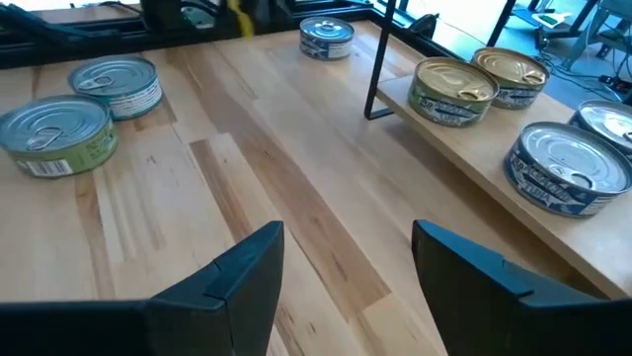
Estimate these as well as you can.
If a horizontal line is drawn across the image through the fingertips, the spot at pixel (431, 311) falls below it.
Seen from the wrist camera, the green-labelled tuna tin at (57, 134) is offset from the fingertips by 24.1 centimeters to the left.
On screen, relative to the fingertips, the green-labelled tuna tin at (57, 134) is higher.
